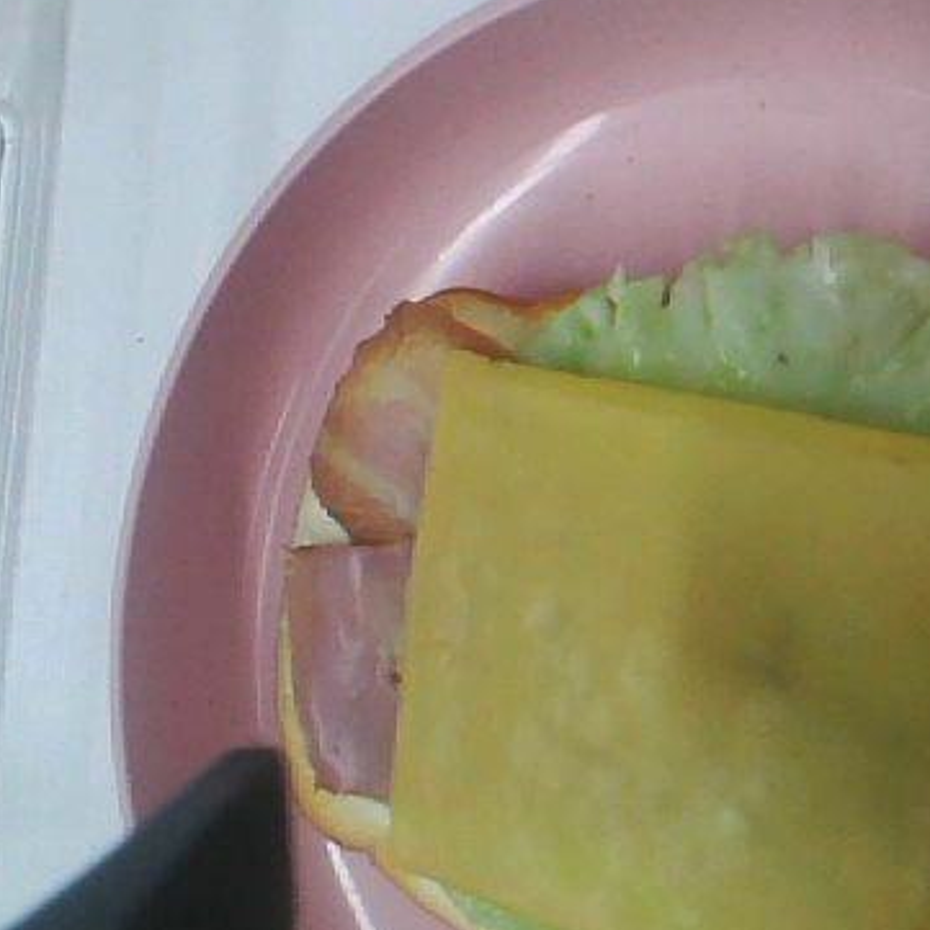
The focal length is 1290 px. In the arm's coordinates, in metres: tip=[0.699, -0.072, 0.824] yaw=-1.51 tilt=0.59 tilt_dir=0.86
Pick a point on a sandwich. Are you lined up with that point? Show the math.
Sandwich: pixel (671, 562)
Spot straight below the gripper: (744, 754)
Gap right in the image: about -0.010 m
Gap up in the image: about 0.023 m
Image right, in the arm's axes = (cos(yaw), sin(yaw)) = (cos(-1.51), sin(-1.51)) = (0.061, -0.998)
Image up, in the arm's axes = (-sin(yaw), cos(yaw)) = (0.998, 0.061)
Move = gap right * image right + gap up * image up = -0.010 * (0.061, -0.998) + 0.023 * (0.998, 0.061) = (0.022, 0.011) m
Target = tip + move = (0.699, -0.072) + (0.022, 0.011) = (0.721, -0.061) m
Length of the move = sqrt(0.022^2 + 0.011^2) = 0.025 m
Lined up (within 0.02 m)? 0.025 >= 0.02, so no
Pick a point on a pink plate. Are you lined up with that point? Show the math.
Pink plate: pixel (660, 99)
Spot straight below the gripper: (744, 754)
Gap right in the image: about -0.021 m
Gap up in the image: about 0.092 m
Image right, in the arm's axes = (cos(yaw), sin(yaw)) = (cos(-1.51), sin(-1.51)) = (0.061, -0.998)
Image up, in the arm's axes = (-sin(yaw), cos(yaw)) = (0.998, 0.061)
Move = gap right * image right + gap up * image up = -0.021 * (0.061, -0.998) + 0.092 * (0.998, 0.061) = (0.091, 0.027) m
Target = tip + move = (0.699, -0.072) + (0.091, 0.027) = (0.790, -0.045) m
Length of the move = sqrt(0.091^2 + 0.027^2) = 0.095 m
Lined up (within 0.02 m)? 0.095 >= 0.02, so no
